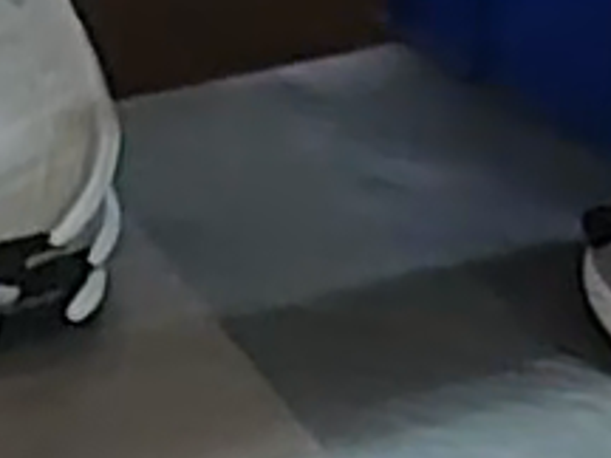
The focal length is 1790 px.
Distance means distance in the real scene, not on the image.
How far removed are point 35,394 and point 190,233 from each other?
17.0 centimetres

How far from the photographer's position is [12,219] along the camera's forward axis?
2.752ft

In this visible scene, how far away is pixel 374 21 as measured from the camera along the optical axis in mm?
1185

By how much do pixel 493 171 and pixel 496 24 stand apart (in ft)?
0.425

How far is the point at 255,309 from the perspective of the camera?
2.945ft

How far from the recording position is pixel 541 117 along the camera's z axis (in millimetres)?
1078

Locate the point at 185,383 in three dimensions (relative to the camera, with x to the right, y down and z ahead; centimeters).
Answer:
(-5.6, 7.2, 83.3)

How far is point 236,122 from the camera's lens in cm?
109.8

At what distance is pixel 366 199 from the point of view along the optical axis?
0.994 m

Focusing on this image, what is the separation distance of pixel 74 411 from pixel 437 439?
0.161 meters

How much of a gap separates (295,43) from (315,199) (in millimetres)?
212

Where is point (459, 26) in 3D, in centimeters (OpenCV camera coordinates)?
(9.4, -12.5, 113.3)

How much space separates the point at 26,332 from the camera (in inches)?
32.90

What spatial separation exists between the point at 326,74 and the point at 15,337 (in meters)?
0.387

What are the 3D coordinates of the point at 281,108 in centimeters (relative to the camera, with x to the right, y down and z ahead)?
(-1.5, -7.4, 111.1)

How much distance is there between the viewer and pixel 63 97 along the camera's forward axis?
0.884 meters

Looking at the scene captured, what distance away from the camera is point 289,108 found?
1.110 meters

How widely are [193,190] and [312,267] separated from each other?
10.6 cm
